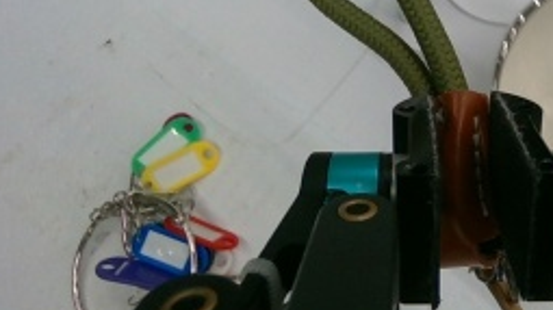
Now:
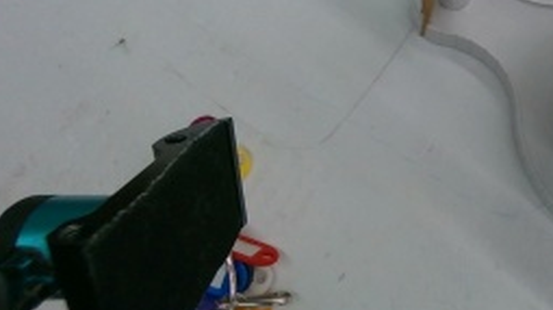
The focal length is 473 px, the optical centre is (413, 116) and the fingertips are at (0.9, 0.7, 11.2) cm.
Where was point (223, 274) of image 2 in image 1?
[186, 256]
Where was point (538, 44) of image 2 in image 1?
[486, 57]
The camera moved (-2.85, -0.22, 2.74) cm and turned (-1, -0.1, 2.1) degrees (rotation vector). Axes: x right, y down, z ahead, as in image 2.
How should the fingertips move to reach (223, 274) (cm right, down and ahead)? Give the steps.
Same point in image 1: (186, 256)
Lens distortion: small
Corrected for the turn = (186, 256) rotated by (1, 0.1, -2.1) degrees = (193, 255)
Shift in x = 193 - 223 = -30 px
Pixels from centre = 193 - 413 = -220 px
Depth = (focal length × move right - pixels from centre × move ahead) / shift = (473 × (-2.85) - (-220) × 2.74) / (-30) = (-1348.05 - (-602.8)) / (-30) = -745.25 / (-30) = 24.8 cm
Right of the camera = (x - centre x) × depth / focal length = (223 - 413) × 24.8 / 473 = -10.0 cm
Down from the camera = (y - centre y) × depth / focal length = (274 - 116) × 24.8 / 473 = 8.3 cm
Offset = (right, down, depth) - fingertips = (-10.0, 8.3, 24.8) - (0.9, 0.7, 11.2) = (-10.9, 7.6, 13.6) cm
Between the fingers? no
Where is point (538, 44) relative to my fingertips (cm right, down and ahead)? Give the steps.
Same point in image 1: (486, 57)
Lens distortion: small
Corrected for the turn = (486, 57) rotated by (1, 0.1, -2.1) degrees = (485, 46)
Shift in x = 485 - 538 = -53 px
Pixels from centre = 485 - 413 = 72 px
Depth = (focal length × move right - pixels from centre × move ahead) / shift = (473 × (-2.85) - 72 × 2.74) / (-53) = (-1348.05 - 197.28) / (-53) = -1545.33 / (-53) = 29.2 cm
Right of the camera = (x - centre x) × depth / focal length = (538 - 413) × 29.2 / 473 = 7.7 cm
Down from the camera = (y - centre y) × depth / focal length = (44 - 116) × 29.2 / 473 = -4.4 cm
Offset = (right, down, depth) - fingertips = (7.7, -4.4, 29.2) - (0.9, 0.7, 11.2) = (6.8, -5.1, 18.0) cm
Between the fingers? no
